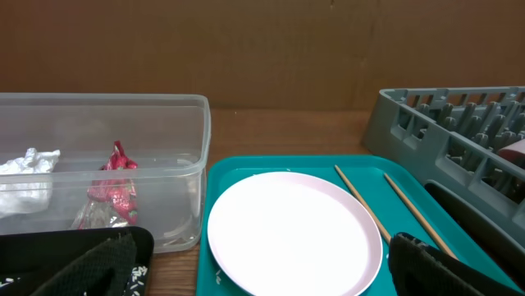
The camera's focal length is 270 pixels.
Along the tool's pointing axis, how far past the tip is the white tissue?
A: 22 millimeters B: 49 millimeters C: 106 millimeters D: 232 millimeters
C

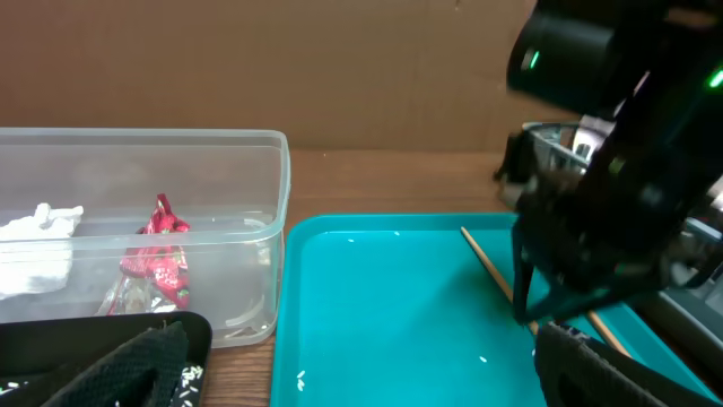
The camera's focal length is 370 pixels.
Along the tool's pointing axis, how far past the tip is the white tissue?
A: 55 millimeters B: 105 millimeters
B

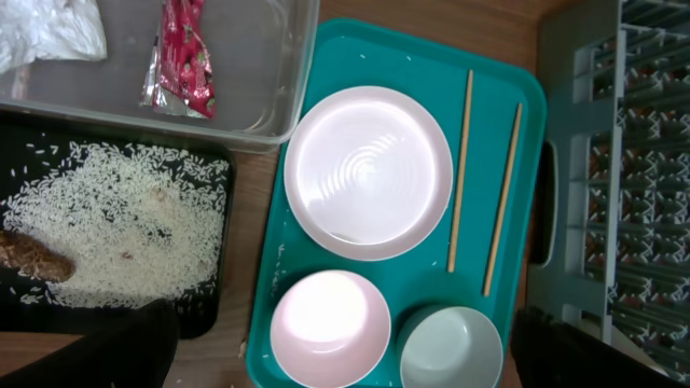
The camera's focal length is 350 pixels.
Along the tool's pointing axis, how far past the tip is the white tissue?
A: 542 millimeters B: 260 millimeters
B

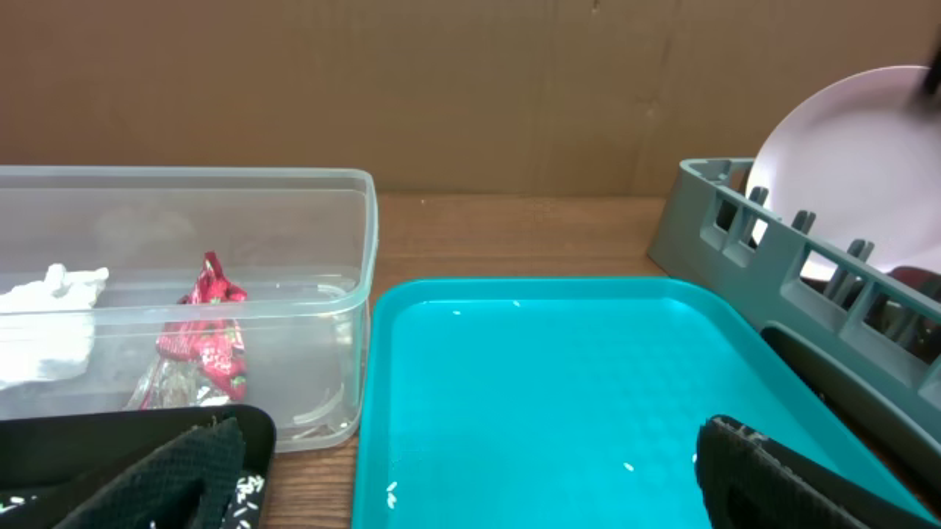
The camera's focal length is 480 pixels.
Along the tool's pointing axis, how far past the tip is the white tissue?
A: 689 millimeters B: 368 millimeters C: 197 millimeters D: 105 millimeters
D

